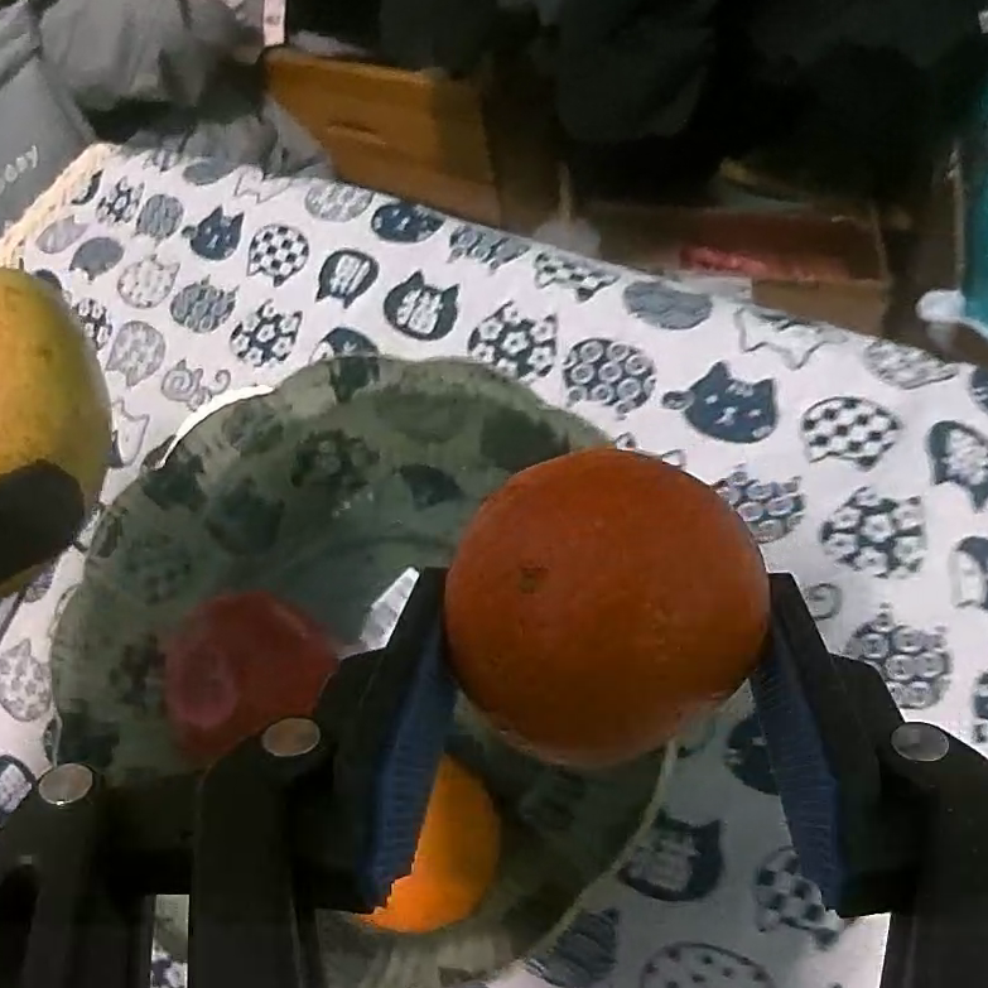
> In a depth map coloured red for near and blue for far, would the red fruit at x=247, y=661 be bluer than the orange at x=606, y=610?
yes
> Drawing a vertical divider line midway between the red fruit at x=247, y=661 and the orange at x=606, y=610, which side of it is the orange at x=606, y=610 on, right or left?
right
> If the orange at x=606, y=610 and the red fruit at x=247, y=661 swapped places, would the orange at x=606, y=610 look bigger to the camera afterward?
no
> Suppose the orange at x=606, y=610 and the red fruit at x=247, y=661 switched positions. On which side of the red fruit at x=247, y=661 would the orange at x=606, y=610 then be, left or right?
left
